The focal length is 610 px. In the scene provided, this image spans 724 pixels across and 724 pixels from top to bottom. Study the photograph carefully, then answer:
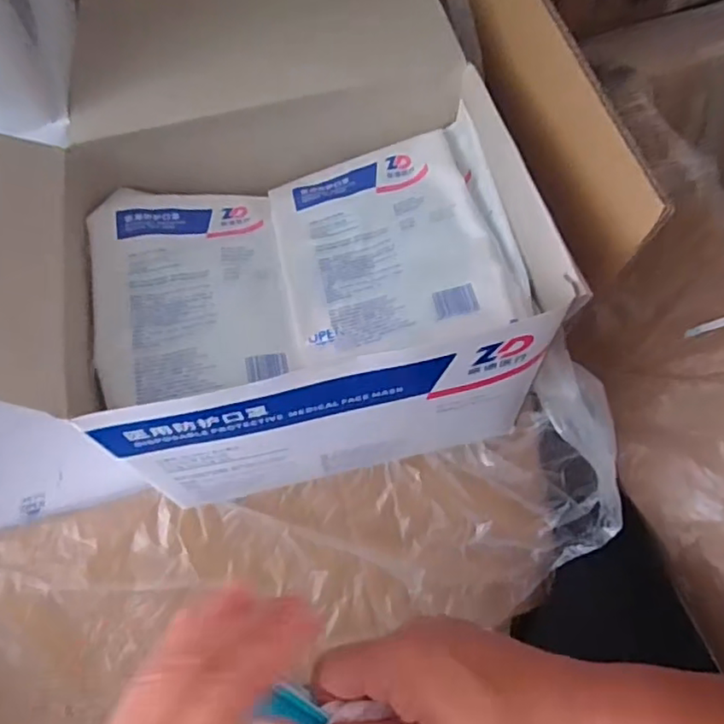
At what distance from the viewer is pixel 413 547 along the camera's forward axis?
1.601 ft

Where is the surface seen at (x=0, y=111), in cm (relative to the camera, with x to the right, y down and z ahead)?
(-21.9, -15.2, 36.7)

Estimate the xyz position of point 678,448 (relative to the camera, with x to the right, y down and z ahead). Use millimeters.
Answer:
(281, 77, 538)

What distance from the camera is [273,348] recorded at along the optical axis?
36.5cm

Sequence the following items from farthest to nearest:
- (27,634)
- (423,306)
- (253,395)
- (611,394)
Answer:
(611,394) → (27,634) → (423,306) → (253,395)

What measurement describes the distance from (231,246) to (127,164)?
0.281 feet

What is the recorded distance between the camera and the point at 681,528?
529 mm

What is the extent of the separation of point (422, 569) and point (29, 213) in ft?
1.237

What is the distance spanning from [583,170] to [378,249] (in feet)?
0.426

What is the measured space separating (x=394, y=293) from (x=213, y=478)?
0.550 feet

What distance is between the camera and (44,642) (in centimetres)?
46.0

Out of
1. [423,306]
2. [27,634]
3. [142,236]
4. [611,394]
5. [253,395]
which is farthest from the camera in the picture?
[611,394]

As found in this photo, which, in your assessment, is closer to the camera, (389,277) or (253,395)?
(253,395)

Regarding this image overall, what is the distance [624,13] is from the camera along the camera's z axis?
0.777 metres

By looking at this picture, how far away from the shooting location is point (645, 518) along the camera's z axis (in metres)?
0.555

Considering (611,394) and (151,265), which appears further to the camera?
(611,394)

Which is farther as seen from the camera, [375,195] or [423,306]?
[375,195]

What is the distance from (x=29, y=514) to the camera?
1.550 feet

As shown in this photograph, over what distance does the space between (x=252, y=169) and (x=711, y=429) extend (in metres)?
0.434

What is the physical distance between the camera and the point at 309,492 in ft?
1.539

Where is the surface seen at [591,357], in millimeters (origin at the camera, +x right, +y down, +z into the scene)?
(229, -5, 607)

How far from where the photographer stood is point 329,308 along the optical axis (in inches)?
14.68

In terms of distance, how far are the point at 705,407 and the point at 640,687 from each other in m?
0.356
